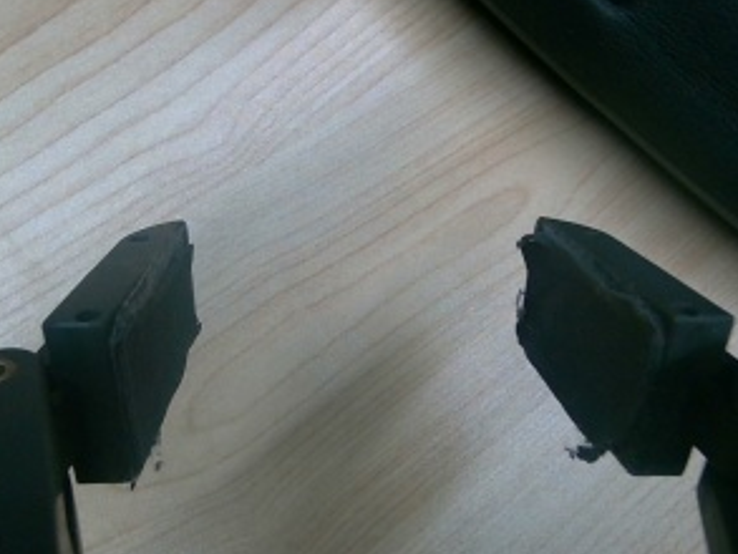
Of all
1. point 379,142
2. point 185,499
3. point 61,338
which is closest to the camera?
point 61,338

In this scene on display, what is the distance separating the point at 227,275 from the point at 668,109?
0.368 ft

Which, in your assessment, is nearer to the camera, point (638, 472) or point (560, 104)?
point (638, 472)

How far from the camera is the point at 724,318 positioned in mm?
73

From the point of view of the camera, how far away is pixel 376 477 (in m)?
0.127

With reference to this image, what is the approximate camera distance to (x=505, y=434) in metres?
0.133

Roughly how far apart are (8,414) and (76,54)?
0.120m

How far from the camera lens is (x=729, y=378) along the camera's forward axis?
74mm

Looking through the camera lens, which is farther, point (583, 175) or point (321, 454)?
point (583, 175)

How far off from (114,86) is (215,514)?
113 millimetres

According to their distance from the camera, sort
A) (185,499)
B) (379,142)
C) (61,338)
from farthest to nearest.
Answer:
(379,142) → (185,499) → (61,338)

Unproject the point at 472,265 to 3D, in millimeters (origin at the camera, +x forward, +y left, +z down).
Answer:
(142, -26, -3)

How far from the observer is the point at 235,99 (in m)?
0.145

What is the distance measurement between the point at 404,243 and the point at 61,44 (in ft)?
0.358

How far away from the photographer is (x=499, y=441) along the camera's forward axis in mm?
132

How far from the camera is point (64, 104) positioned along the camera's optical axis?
5.46 inches

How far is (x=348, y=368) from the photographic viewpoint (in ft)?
0.432

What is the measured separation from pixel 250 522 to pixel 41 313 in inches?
2.77

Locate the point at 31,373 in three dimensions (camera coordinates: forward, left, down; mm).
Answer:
(66, 43, 12)

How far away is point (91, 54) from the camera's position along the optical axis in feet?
0.469

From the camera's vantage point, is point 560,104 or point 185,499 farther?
point 560,104

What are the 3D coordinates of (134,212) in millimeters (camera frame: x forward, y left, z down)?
(134, 60, -16)

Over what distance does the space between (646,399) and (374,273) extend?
73mm
